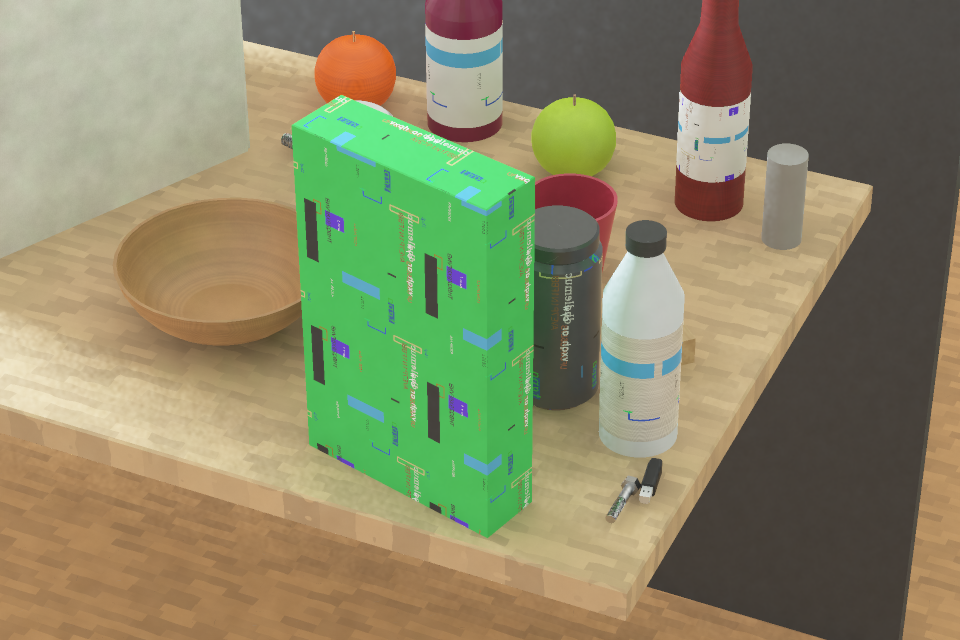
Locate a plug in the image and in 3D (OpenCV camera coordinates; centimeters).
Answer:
[650,480], at (12.7, 11.9, 188.2)

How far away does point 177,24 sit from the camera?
215.8 cm

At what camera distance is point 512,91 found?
2.719 meters

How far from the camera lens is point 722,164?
7.062 feet

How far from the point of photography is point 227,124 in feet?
7.381

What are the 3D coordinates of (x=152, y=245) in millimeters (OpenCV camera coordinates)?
(-271, -62, 2094)

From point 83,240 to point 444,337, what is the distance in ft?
1.679

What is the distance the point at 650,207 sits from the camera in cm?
220.4

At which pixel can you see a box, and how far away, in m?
[417,311], 1.776 m

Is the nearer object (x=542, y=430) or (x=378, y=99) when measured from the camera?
(x=542, y=430)

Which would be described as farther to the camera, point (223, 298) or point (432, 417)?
point (223, 298)

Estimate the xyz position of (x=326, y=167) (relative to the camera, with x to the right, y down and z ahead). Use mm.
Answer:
(-107, -106, 1766)

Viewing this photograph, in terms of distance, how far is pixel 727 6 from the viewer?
2.080 metres

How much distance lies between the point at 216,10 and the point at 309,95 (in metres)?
0.201

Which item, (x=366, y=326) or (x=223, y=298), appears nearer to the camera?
(x=366, y=326)

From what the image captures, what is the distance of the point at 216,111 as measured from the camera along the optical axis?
223.4 centimetres

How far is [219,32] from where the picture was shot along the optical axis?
7.198 feet

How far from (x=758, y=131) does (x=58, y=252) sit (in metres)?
0.807

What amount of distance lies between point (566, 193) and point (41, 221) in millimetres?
449
